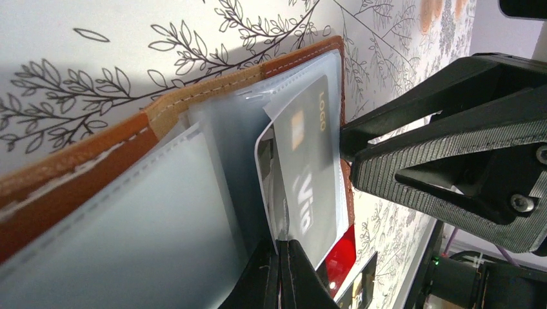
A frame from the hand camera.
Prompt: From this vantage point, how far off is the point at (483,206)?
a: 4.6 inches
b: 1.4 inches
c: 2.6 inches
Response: a: 4.6 inches

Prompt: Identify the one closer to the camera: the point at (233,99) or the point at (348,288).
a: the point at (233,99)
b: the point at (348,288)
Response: a: the point at (233,99)

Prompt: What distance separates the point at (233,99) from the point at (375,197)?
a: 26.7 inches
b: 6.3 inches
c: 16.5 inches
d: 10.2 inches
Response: b: 6.3 inches

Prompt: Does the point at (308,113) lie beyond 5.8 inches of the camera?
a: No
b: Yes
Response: a: No

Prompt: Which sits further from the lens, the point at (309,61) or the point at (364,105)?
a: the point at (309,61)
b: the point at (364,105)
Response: b: the point at (364,105)

